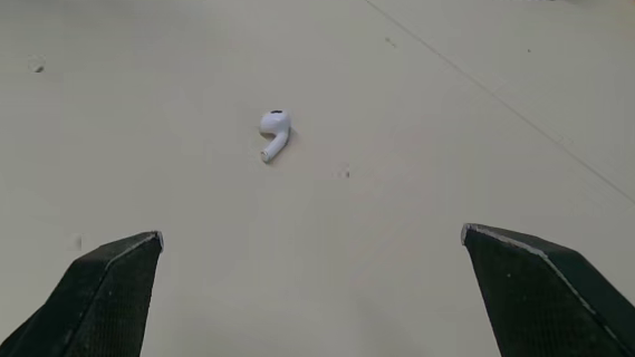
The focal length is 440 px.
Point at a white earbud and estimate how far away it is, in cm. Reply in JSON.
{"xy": [276, 122], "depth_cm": 22.5}
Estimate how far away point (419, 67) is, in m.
0.292
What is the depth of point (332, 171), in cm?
22.8
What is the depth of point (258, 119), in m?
0.239
